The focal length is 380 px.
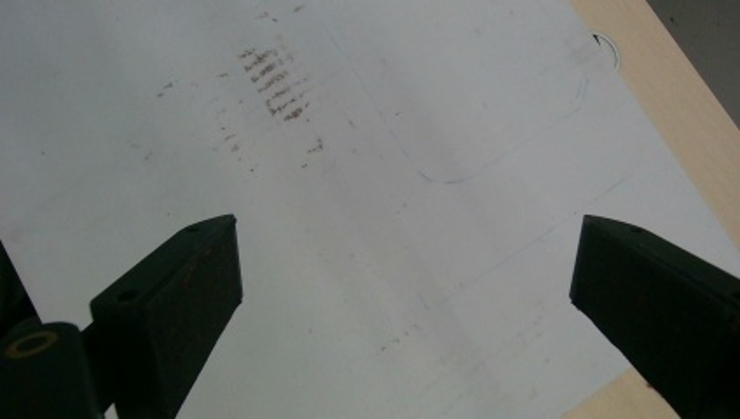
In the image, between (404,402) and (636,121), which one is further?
(636,121)

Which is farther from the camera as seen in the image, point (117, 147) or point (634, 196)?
point (634, 196)

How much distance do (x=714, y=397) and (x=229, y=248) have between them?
97 millimetres

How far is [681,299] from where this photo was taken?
67mm

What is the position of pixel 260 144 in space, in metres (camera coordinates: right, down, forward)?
(-0.088, -0.052, 0.306)

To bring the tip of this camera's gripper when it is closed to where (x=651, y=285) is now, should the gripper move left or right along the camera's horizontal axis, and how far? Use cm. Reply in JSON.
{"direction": "right", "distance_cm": 4.6}

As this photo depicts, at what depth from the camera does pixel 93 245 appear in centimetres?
28.8

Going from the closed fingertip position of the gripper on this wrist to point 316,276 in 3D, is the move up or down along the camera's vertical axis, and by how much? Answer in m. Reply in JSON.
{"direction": "down", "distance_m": 0.046}

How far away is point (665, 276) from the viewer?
0.070 metres

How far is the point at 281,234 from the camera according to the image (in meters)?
0.298

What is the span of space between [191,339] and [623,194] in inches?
13.93

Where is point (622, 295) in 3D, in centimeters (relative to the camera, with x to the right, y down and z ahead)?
(5.5, 1.9, 8.2)

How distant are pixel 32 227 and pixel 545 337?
407 millimetres

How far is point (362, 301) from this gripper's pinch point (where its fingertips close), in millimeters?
194

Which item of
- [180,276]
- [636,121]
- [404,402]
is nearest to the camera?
[180,276]

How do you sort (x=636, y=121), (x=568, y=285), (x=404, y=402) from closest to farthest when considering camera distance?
(x=404, y=402) < (x=568, y=285) < (x=636, y=121)

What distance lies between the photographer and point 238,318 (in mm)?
287

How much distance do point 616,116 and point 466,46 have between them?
0.145 meters

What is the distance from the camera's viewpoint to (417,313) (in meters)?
0.296

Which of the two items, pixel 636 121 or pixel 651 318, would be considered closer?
pixel 651 318

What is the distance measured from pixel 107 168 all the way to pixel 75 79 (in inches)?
3.14

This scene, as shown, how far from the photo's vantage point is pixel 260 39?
31.8cm

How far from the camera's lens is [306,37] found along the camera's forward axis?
321 millimetres

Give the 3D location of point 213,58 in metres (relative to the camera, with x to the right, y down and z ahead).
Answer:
(-0.129, -0.125, 0.313)

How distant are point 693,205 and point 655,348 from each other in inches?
13.20

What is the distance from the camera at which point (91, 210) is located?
0.292m

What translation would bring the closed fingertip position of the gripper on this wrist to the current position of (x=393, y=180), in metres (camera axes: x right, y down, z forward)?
(0.011, -0.029, 0.197)
